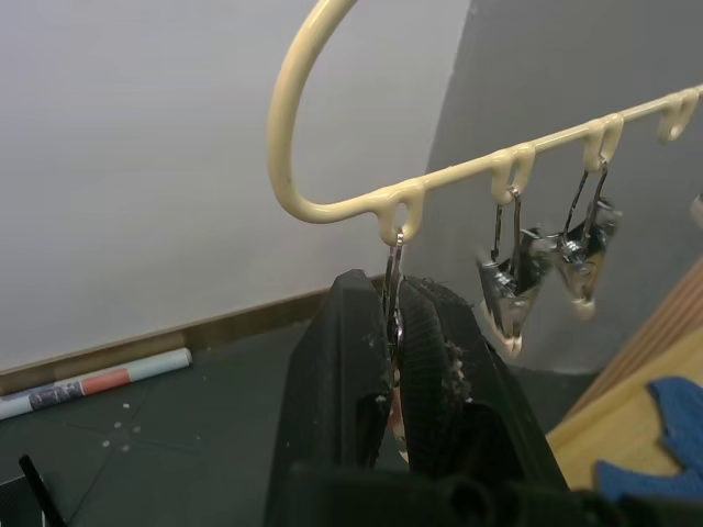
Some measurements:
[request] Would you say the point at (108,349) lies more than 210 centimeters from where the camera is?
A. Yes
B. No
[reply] B. No
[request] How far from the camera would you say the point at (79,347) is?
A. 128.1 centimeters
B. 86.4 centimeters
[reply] B. 86.4 centimeters
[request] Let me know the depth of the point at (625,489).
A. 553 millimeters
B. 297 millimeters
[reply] B. 297 millimeters
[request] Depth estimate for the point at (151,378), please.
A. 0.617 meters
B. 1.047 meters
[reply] B. 1.047 meters
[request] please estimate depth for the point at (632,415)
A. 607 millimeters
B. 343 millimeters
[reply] B. 343 millimeters
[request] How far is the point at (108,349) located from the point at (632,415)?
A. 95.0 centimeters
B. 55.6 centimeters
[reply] A. 95.0 centimeters
